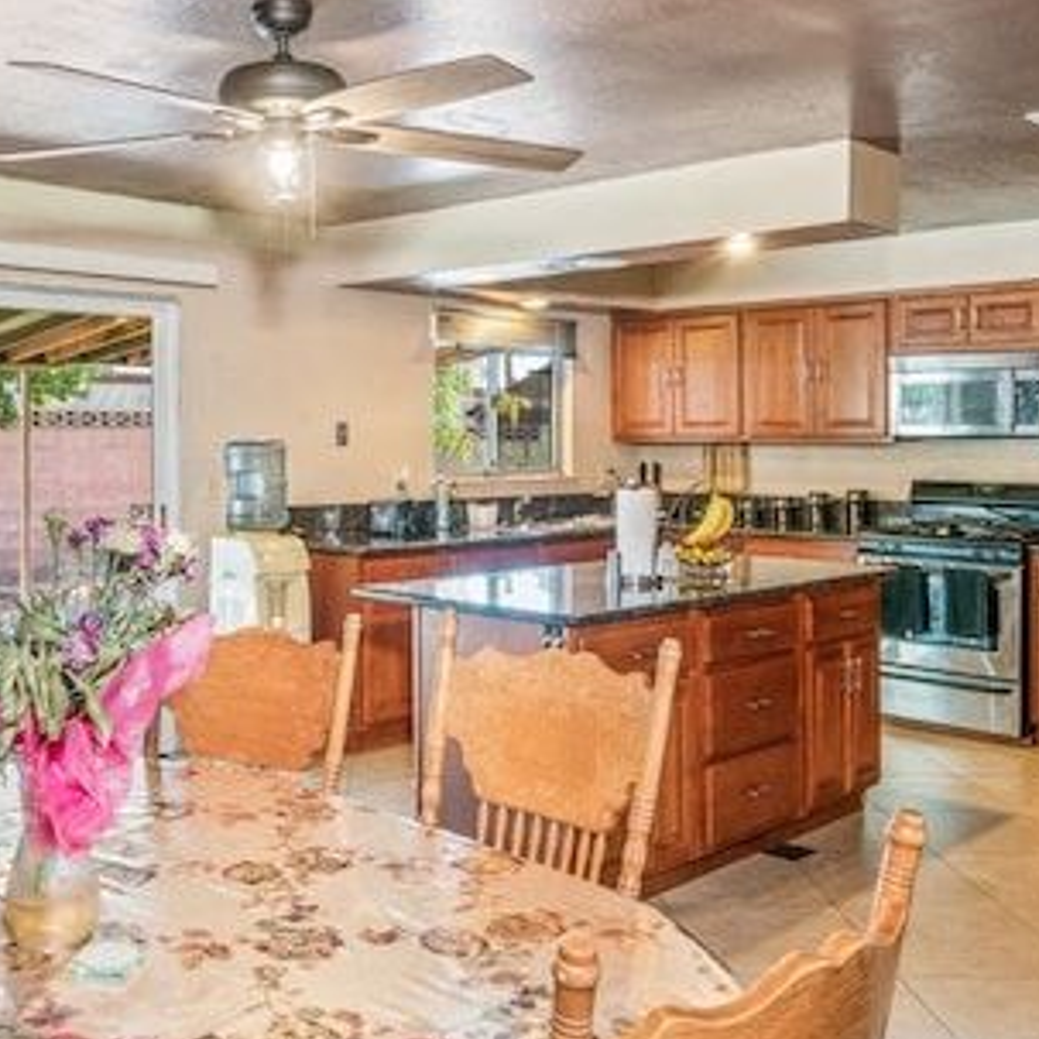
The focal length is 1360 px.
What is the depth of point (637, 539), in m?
4.426
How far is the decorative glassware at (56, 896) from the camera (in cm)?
157.9
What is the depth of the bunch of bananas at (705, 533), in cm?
456.2
